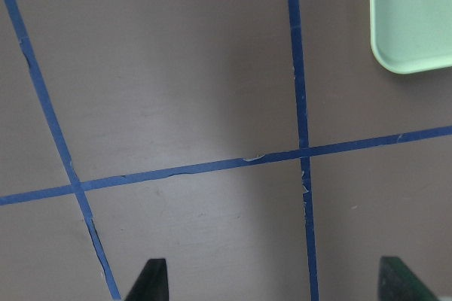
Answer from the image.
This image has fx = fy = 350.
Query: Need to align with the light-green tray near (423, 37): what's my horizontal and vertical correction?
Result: 147mm right, then 133mm up
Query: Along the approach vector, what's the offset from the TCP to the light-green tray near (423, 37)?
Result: 203mm
